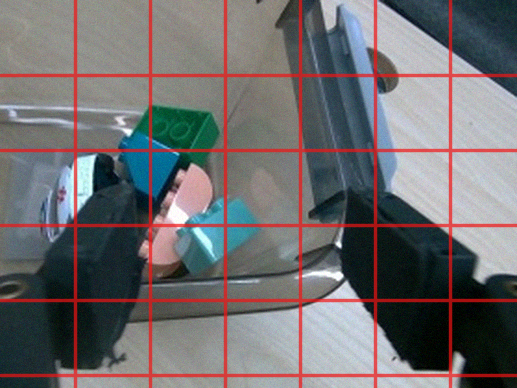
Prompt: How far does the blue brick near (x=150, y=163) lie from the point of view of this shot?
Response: approximately 220mm

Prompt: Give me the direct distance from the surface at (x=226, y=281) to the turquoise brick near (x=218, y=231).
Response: approximately 75mm

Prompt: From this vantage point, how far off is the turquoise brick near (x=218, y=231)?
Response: approximately 188mm

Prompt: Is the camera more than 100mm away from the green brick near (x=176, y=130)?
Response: yep

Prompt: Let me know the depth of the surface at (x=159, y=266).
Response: approximately 204mm

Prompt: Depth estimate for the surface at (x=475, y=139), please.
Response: approximately 367mm

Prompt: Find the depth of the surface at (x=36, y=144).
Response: approximately 236mm

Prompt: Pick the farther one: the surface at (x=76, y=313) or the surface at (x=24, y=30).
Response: the surface at (x=24, y=30)

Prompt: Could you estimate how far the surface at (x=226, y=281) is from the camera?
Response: approximately 114mm

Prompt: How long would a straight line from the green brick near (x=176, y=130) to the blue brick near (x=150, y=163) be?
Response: approximately 33mm

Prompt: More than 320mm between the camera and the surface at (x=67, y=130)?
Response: nope

